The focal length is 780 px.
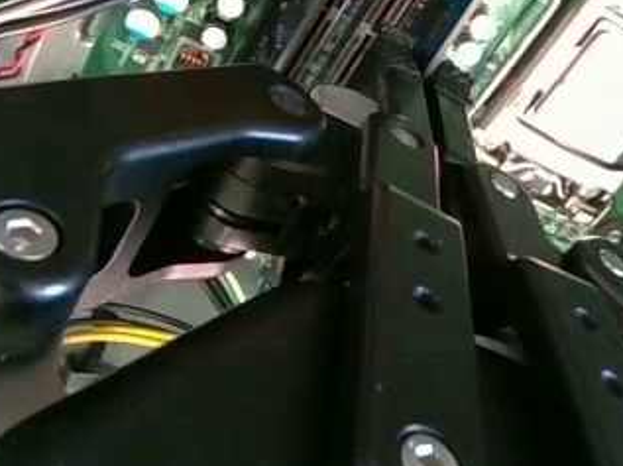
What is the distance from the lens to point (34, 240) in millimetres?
73

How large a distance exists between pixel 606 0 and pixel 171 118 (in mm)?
123

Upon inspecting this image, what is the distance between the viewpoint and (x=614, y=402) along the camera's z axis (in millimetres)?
81

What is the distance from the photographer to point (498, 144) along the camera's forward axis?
0.202 m

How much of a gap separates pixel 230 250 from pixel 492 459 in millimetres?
52

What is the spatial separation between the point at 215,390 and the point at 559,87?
0.476 feet

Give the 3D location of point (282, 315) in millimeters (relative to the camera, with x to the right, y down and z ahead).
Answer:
(-3, 9, 85)

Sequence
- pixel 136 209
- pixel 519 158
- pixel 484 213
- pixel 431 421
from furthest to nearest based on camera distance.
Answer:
1. pixel 519 158
2. pixel 484 213
3. pixel 136 209
4. pixel 431 421

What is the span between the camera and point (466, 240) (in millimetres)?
116

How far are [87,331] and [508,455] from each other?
0.506 feet

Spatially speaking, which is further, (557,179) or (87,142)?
(557,179)

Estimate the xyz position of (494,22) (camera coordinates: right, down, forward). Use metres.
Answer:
(0.044, -0.051, 0.182)

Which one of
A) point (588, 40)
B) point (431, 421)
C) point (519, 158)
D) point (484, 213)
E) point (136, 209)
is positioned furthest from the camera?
point (519, 158)

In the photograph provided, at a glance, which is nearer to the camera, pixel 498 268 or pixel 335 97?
pixel 498 268

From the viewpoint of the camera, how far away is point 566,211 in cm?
21.7

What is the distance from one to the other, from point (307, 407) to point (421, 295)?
0.020 m

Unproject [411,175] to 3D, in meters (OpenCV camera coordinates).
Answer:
(0.015, -0.008, 0.112)

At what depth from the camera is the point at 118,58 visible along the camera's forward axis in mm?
191

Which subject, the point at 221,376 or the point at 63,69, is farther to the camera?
the point at 63,69

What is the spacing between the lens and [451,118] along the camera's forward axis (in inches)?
5.53

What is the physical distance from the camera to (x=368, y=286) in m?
0.084

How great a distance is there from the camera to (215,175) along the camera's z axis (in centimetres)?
10.8
